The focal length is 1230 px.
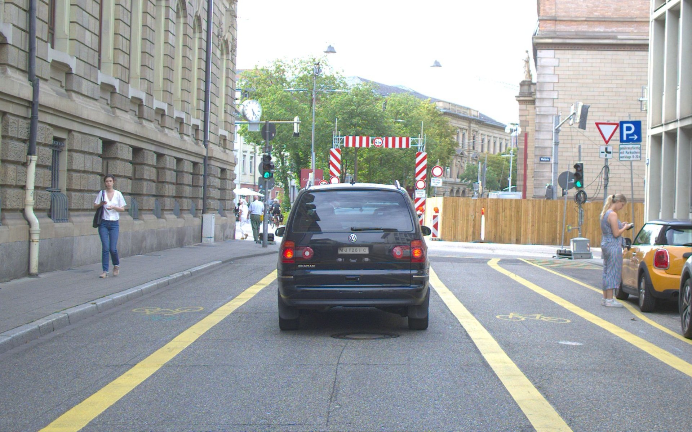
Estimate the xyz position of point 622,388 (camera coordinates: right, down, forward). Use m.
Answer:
(2.43, 1.53, 10.77)

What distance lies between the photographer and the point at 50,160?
21.8 meters

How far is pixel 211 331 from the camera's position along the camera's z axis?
48.1 ft

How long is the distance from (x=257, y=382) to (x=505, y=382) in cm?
215

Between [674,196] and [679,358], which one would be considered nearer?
[679,358]

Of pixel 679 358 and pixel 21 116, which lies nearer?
pixel 679 358

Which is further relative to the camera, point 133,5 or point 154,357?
point 133,5

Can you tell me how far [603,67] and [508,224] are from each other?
10.0 m

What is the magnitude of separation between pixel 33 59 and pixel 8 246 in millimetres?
3434

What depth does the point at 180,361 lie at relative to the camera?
1200 cm

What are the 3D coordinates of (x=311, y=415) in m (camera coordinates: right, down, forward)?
(-0.23, 1.47, 8.99)

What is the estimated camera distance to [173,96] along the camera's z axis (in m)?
35.0

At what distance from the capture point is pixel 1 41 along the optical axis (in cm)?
1941

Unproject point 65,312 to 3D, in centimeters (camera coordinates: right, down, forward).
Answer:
(-356, 128, 1576)

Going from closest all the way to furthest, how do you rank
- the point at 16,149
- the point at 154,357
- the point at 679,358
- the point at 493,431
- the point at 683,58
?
the point at 493,431 → the point at 154,357 → the point at 679,358 → the point at 16,149 → the point at 683,58

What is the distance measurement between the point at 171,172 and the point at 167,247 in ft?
9.26

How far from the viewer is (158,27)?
31.8m

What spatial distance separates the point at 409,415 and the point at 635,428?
5.26 ft

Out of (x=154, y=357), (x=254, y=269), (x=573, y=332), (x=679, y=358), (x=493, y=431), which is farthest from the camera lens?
(x=254, y=269)

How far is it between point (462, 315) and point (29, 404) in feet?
28.2

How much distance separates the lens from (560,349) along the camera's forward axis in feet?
44.2

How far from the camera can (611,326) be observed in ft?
53.9

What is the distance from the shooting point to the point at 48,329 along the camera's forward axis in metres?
14.1
